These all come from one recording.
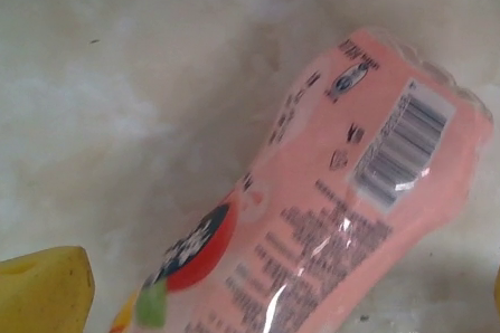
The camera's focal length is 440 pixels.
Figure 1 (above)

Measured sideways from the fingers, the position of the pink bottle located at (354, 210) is 1.8 centimetres right.
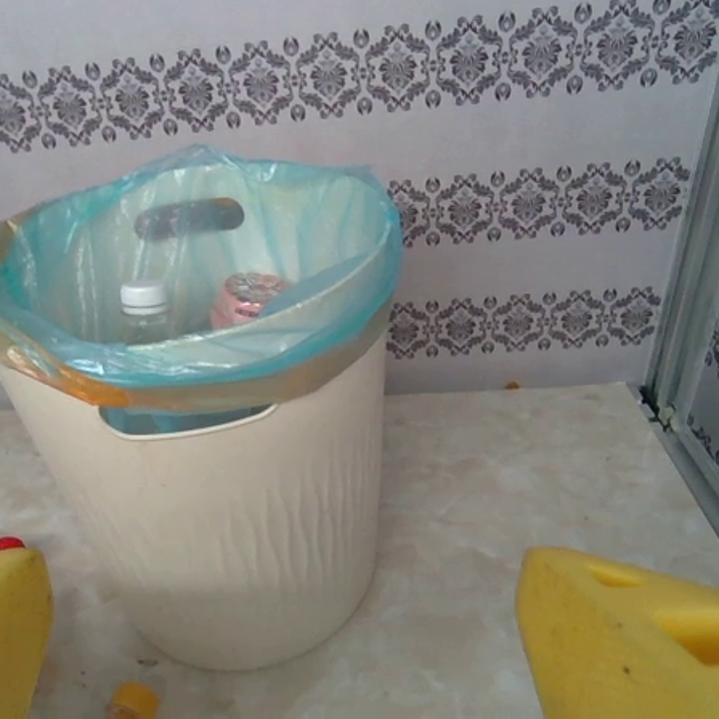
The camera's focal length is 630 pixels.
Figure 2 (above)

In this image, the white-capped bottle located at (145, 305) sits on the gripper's left.
